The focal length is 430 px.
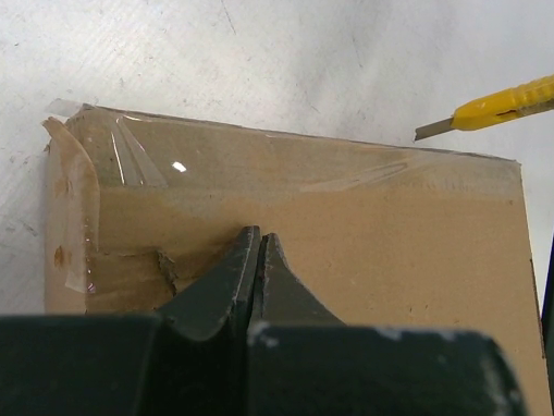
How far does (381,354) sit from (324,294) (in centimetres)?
14.6

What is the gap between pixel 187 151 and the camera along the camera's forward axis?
0.151 m

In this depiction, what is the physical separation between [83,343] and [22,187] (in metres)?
0.154

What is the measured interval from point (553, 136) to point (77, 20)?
47.9 centimetres

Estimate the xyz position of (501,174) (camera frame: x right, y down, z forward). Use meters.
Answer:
(0.136, -0.020, 0.258)

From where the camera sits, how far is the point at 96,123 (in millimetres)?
137

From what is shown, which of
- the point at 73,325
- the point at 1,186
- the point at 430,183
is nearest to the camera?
the point at 73,325

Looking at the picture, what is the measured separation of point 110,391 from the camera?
0.101ft

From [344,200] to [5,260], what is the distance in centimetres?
13.5

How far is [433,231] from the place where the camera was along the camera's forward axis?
21.8cm

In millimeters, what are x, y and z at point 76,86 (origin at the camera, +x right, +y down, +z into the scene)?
(-84, -51, 176)

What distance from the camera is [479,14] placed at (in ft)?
1.295

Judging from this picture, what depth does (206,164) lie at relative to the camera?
15.4 cm

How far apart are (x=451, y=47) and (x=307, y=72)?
0.173 m

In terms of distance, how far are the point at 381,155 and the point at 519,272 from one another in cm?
12.7

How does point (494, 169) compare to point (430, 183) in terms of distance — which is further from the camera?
point (494, 169)

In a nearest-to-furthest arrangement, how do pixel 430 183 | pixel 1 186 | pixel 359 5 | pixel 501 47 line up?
pixel 1 186, pixel 430 183, pixel 359 5, pixel 501 47

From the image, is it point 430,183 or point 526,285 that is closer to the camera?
point 430,183

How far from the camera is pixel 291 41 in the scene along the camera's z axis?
251 mm

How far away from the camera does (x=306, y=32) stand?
0.849ft

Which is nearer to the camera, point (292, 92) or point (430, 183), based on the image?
point (430, 183)

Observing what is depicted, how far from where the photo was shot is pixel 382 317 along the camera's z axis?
19.2cm

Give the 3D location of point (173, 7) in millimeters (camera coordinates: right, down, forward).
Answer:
(-51, -99, 207)
